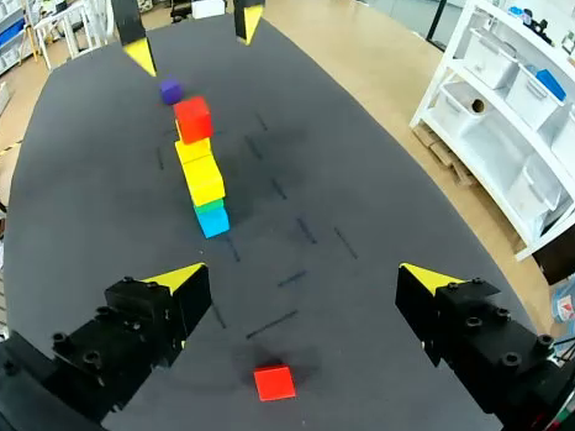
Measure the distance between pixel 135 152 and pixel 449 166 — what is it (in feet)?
5.30

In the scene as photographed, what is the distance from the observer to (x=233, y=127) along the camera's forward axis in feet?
1.22

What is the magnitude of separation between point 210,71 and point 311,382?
53.1cm

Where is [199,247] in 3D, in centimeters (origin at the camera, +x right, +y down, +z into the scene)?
(-9.9, 3.8, 28.2)

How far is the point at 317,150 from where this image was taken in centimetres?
36.4

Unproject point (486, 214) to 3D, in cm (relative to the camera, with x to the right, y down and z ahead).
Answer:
(115.9, 3.8, 121.2)

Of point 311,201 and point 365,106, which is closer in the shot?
point 311,201

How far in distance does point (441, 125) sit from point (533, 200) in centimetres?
73.4

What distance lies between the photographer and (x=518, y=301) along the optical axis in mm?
258

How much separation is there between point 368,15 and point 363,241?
3494 mm

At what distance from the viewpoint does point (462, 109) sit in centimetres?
110.1

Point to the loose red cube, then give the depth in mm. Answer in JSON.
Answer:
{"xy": [274, 383], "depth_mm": 196}

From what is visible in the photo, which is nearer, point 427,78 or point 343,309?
point 343,309

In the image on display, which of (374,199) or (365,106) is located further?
(365,106)

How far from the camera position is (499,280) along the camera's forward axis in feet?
0.91

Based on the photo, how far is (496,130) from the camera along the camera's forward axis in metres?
1.27

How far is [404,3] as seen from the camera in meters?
2.31

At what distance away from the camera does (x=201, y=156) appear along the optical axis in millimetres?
230
